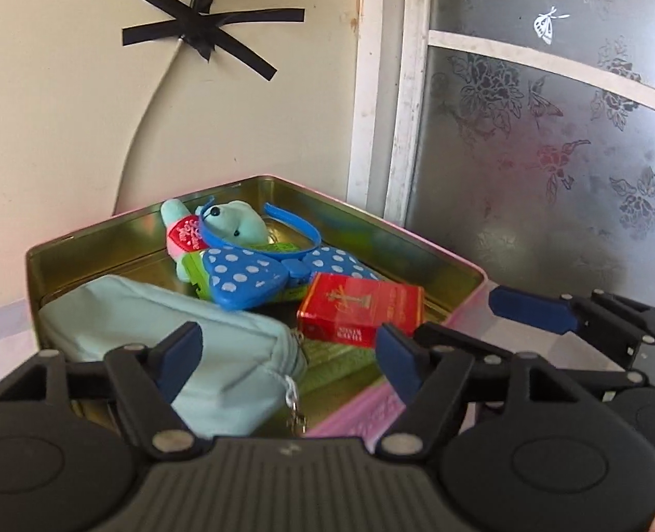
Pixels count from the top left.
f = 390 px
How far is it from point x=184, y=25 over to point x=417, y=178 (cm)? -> 40.0 centimetres
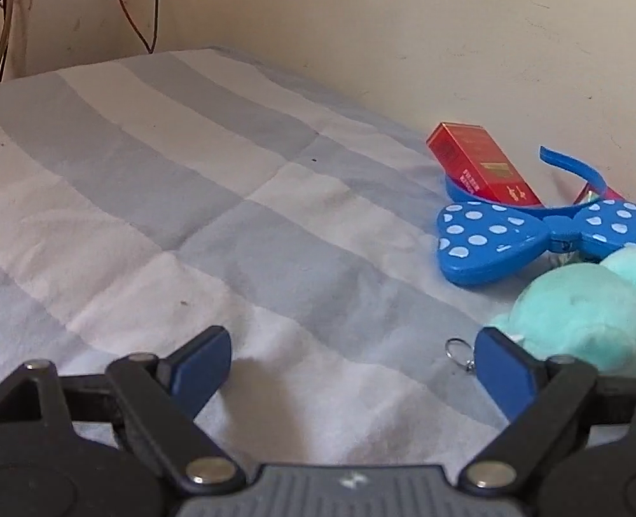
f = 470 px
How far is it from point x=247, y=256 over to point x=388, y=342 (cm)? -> 7.1 centimetres
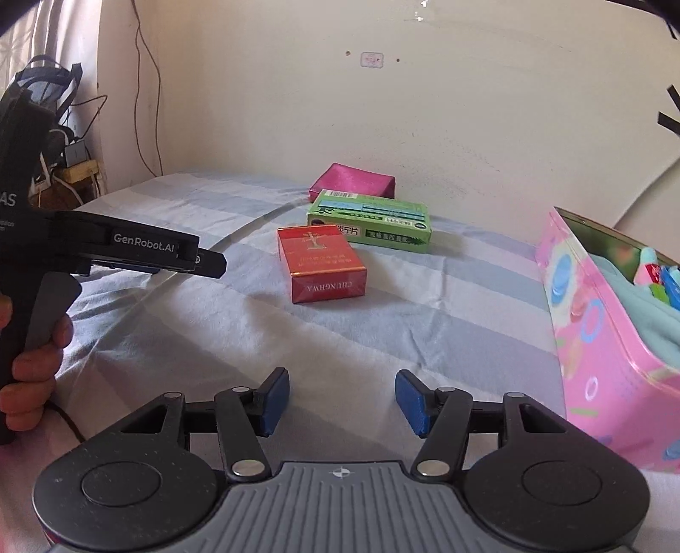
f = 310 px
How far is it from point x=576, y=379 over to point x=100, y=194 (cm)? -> 87.0 centimetres
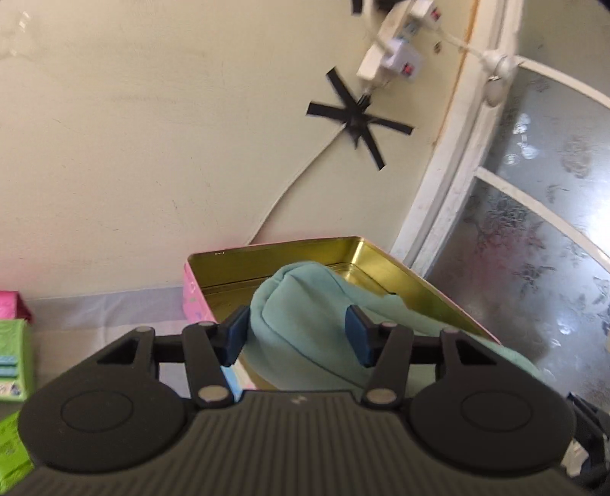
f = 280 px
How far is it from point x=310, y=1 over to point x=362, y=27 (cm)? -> 8.7 centimetres
